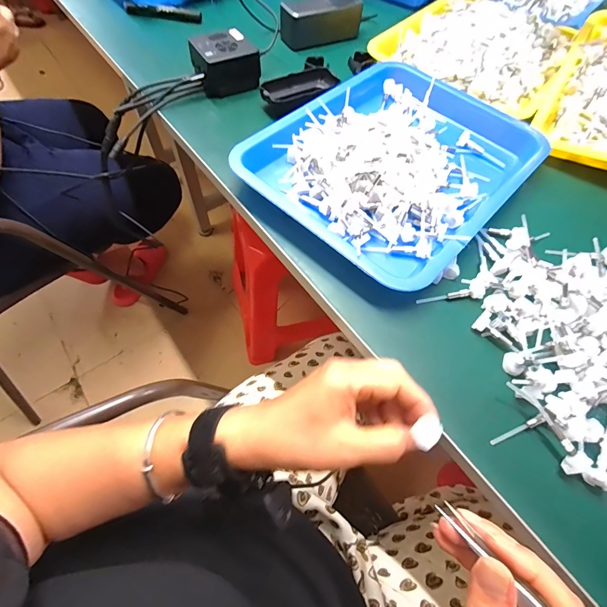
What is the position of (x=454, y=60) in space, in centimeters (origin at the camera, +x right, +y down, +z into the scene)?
(22.1, -35.6, 50.3)

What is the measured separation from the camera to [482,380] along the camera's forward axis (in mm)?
306

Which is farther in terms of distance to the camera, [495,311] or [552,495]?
[495,311]

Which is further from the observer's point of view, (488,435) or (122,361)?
(122,361)

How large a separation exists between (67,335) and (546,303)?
1317mm

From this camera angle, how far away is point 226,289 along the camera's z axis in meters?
1.20

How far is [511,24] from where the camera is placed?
1.749ft

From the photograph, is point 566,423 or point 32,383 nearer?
point 566,423

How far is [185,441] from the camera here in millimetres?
244

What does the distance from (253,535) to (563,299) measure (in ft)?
1.25

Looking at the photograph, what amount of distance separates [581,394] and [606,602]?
139mm

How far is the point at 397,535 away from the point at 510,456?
288 millimetres

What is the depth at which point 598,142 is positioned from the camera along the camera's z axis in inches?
17.29

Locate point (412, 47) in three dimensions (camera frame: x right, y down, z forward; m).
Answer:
(0.170, -0.400, 0.539)

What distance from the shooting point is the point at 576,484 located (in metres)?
0.27

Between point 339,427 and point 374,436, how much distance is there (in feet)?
0.08

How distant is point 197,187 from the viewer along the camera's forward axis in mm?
1193

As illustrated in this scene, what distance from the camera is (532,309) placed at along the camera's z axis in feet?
1.06

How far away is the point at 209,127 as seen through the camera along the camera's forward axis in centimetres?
46.8

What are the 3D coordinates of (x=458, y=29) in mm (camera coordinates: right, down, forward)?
(237, -419, 526)

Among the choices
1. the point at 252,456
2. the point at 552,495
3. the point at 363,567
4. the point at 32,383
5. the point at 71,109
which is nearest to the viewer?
the point at 252,456

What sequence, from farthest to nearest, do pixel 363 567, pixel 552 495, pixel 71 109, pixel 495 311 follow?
pixel 71 109
pixel 363 567
pixel 495 311
pixel 552 495

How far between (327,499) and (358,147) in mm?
454
